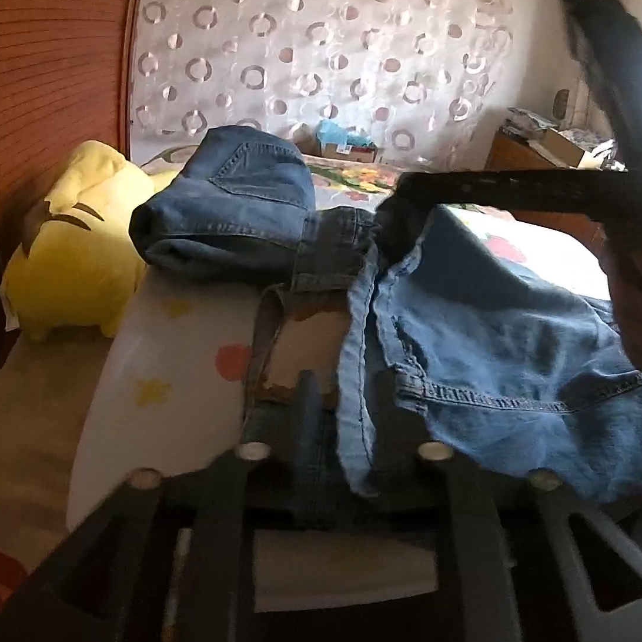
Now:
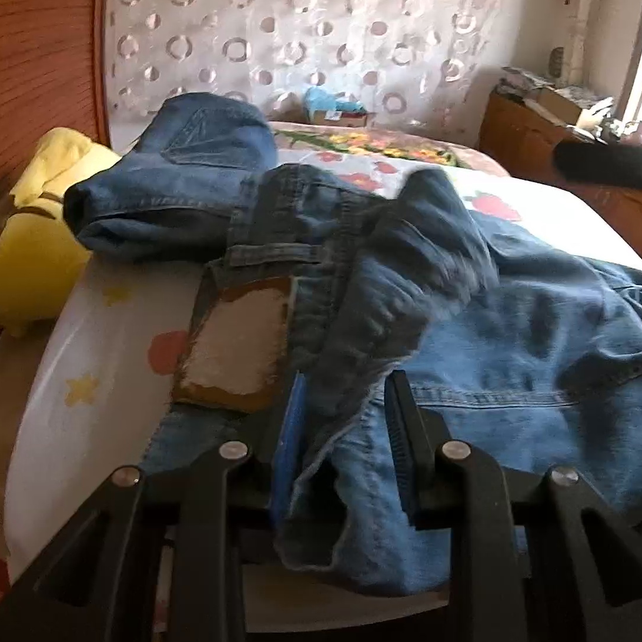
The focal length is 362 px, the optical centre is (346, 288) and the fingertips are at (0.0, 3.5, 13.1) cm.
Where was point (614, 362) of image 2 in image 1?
[605, 380]
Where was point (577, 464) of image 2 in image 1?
[575, 458]
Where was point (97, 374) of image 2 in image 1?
[167, 378]
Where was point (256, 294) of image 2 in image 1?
[322, 316]
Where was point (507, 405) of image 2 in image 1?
[521, 408]
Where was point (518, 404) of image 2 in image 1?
[529, 409]
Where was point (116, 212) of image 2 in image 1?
[184, 233]
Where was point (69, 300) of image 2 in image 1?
[126, 309]
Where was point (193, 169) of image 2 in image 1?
[250, 201]
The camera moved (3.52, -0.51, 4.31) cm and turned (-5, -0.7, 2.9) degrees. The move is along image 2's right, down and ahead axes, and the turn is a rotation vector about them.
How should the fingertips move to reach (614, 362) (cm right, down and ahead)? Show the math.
Same point in image 1: (605, 380)
Lens distortion: too large to triangulate
Depth ≈ 17.2 cm
Right of the camera ≈ 16.3 cm
Down from the camera ≈ 4.5 cm
From the fingertips = (right, down, depth) - fingertips = (16.3, 4.5, 17.2) - (0.0, 3.5, 13.1) = (16.3, 1.0, 4.1) cm
Between the fingers? no
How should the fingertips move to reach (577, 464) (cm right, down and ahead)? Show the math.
Same point in image 1: (575, 458)
Lens distortion: large, but it mostly cancels out here
Without the rotation = (575, 458) rotated by (5, 0.7, -2.9) degrees = (580, 411)
Parallax in y = 411 - 464 = -53 px
Pixels from centre = 411 - 288 = 123 px
Depth = (focal length × move down - pixels from centre × move ahead) / parallax = (362 × (-0.51) - 123 × 4.31) / (-53) = (-184.62 - 530.13) / (-53) = -714.75 / (-53) = 13.5 cm
Right of the camera ≈ 11.3 cm
Down from the camera ≈ 8.6 cm
From the fingertips = (right, down, depth) - fingertips = (11.3, 8.6, 13.5) - (0.0, 3.5, 13.1) = (11.3, 5.1, 0.4) cm
Between the fingers? no
